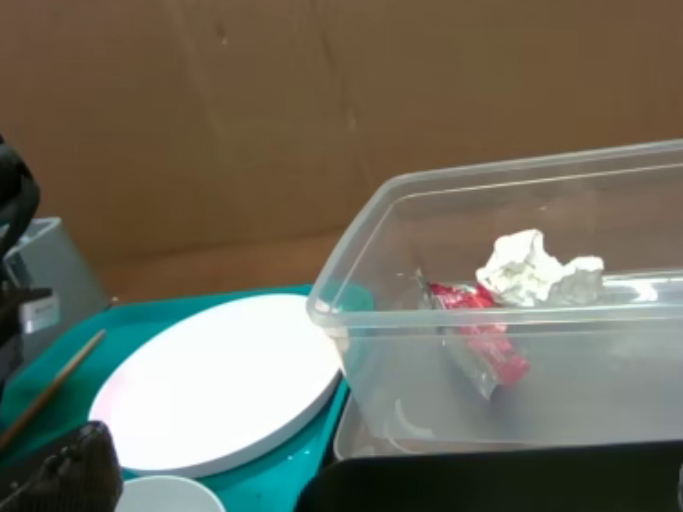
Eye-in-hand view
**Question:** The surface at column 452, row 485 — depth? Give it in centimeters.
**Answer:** I'd say 28.1 centimeters.

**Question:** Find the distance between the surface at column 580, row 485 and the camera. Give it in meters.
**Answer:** Estimated at 0.263 meters.

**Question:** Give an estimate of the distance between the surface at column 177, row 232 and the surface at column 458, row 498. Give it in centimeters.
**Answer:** That's roughly 52.4 centimeters.

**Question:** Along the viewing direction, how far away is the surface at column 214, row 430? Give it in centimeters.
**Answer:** Looks like 40.2 centimeters.

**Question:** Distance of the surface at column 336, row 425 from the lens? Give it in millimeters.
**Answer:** The surface at column 336, row 425 sits about 366 millimeters away.

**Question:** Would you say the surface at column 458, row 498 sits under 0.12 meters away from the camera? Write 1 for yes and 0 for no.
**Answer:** 0

